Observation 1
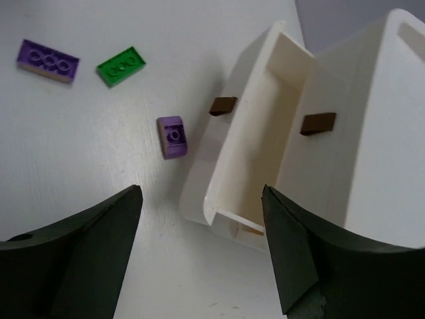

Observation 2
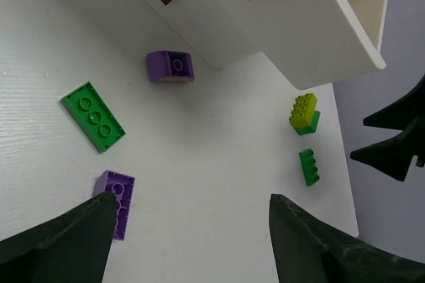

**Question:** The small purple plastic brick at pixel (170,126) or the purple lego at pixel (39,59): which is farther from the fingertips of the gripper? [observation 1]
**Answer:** The purple lego.

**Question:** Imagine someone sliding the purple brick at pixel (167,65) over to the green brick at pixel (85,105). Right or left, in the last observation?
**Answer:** Left.

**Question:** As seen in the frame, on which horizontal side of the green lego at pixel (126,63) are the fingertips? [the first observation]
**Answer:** Right.

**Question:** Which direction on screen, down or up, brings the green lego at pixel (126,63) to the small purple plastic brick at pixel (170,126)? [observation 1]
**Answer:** Down.

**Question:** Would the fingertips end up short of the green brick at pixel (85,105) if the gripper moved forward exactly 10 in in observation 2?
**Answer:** Nope.

